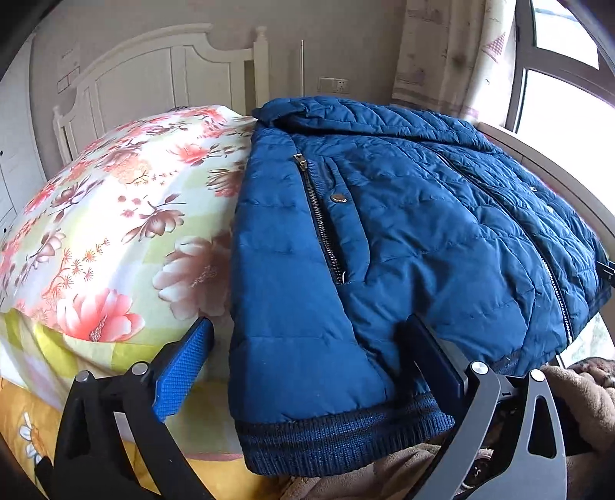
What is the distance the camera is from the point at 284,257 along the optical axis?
127 mm

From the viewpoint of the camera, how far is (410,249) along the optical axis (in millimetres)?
134

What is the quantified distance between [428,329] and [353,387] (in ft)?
0.130

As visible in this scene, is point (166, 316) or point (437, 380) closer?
point (437, 380)

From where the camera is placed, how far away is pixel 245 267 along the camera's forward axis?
0.119 m

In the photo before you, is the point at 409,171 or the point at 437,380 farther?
the point at 409,171

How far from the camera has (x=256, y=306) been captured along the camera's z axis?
101 millimetres

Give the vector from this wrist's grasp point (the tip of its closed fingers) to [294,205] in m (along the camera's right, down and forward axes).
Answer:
(-0.010, -0.071, 0.041)

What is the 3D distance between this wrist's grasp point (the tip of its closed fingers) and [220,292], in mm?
55

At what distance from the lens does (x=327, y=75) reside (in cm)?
99.5

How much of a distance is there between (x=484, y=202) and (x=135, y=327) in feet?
1.008

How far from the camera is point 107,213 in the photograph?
0.554 feet

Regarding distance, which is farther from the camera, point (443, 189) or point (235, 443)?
point (443, 189)

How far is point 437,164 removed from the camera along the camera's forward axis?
0.814 ft

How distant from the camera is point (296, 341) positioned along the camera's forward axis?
0.090 meters

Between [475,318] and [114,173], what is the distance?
35.5cm

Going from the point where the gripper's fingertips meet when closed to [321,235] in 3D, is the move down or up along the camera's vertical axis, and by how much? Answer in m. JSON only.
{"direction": "up", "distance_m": 0.047}

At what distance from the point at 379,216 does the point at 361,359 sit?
101mm

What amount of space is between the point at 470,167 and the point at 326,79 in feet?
3.656

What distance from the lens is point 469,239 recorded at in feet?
0.446

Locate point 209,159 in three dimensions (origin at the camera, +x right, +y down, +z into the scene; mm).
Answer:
(-142, -135, 298)

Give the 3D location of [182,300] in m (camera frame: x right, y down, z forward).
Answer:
(-0.078, 0.029, 0.130)

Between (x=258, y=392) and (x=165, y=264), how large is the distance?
0.408 feet

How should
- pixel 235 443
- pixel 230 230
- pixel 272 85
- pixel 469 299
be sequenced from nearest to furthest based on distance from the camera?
pixel 235 443, pixel 469 299, pixel 230 230, pixel 272 85

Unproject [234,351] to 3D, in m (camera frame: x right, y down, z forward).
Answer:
(-0.030, 0.039, 0.087)

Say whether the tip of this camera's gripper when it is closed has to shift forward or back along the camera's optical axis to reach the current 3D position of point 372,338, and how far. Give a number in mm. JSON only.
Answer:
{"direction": "back", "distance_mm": 32}

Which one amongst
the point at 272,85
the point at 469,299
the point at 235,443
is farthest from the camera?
the point at 272,85
